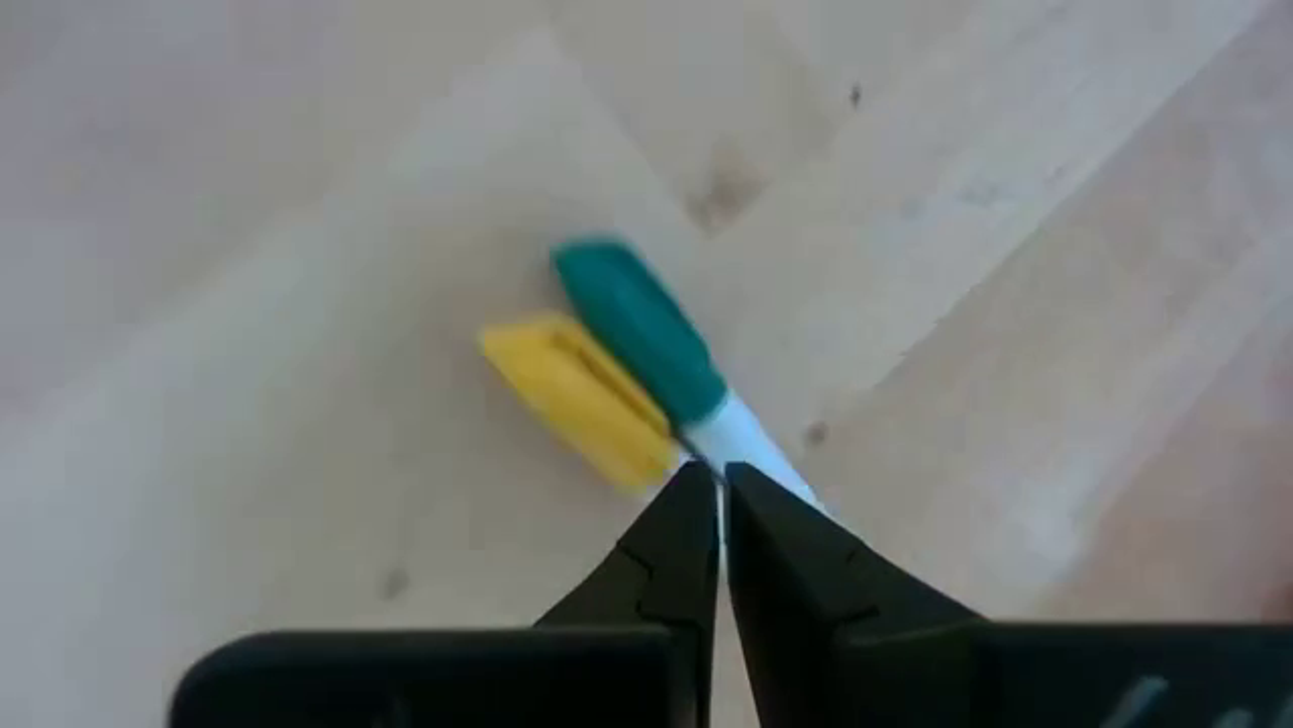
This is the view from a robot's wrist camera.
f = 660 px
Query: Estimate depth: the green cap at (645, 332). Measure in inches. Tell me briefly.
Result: In camera coordinates, the green cap at (645, 332) has a depth of 5 in.
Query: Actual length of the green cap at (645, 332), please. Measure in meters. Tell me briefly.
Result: A ruler laid along the green cap at (645, 332) would read about 0.04 m.
